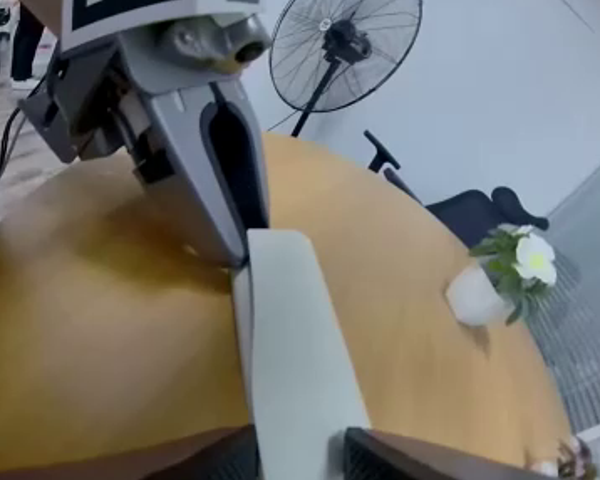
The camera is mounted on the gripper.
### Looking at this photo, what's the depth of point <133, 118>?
10.6 centimeters

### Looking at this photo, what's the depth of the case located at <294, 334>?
13.7 centimeters

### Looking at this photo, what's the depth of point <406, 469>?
4.7 centimeters

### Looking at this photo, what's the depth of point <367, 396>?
14.9 centimeters

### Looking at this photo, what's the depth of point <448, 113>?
125.3 centimeters

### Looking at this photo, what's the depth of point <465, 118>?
121.9 centimeters

